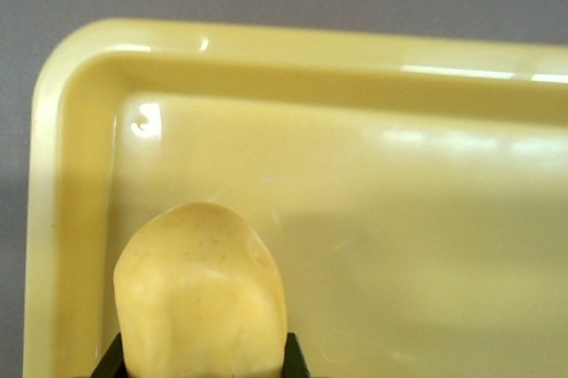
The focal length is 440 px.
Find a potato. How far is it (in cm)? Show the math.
Position in the image: (200, 295)
Edges: (123, 352), (286, 330)
Size in pixels = √((286 - 123)² + (352 - 330)²) = 164 px
True size ≈ 4.9 cm
Depth = focal length · true size / size in pixels = 440 · 4.9 / 164 = 13.1 cm
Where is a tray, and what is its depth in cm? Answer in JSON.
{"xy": [412, 175], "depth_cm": 19.9}
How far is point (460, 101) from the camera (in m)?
0.185
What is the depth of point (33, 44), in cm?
20.9
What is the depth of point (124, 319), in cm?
13.0
